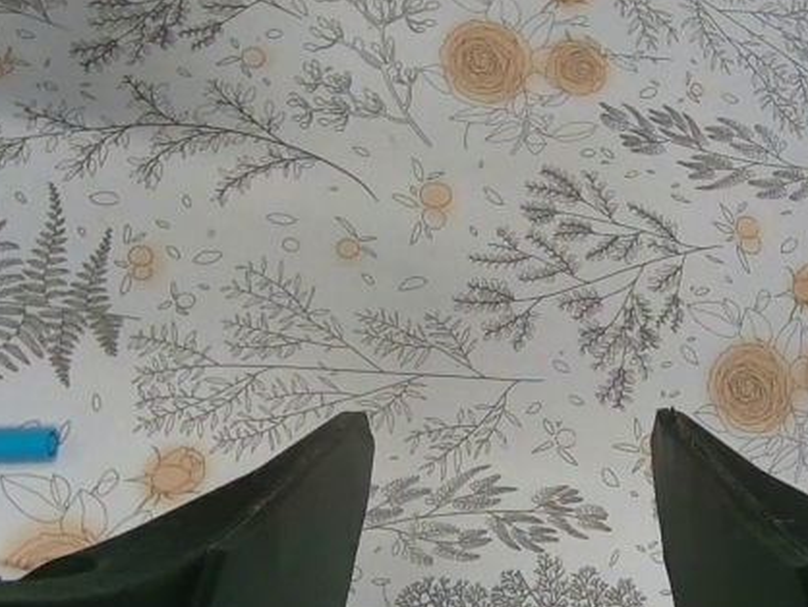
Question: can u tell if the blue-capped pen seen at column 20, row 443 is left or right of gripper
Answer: left

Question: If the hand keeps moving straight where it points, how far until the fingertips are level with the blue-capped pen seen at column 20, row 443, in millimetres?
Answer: 58 mm

